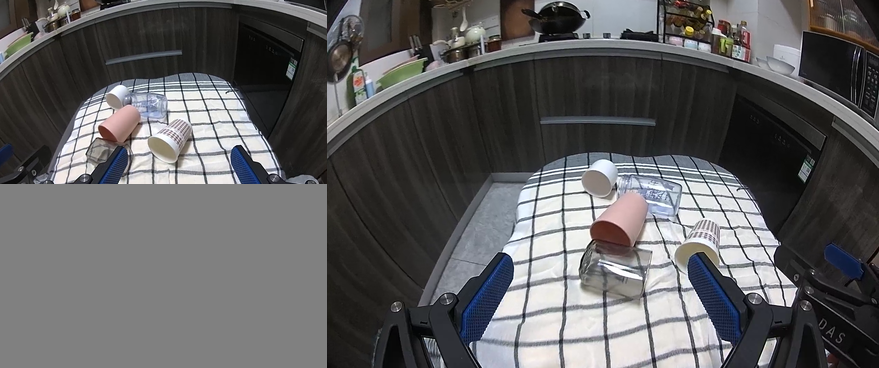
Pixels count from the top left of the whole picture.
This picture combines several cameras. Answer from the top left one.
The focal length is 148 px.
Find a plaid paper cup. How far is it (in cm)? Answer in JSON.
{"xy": [171, 140], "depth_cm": 28.2}
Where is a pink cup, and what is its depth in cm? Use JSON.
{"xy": [119, 123], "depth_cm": 33.5}
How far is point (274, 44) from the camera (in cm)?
52.2
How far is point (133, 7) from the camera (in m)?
0.757
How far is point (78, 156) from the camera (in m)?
0.323
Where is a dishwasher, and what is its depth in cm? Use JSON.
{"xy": [265, 67], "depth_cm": 64.5}
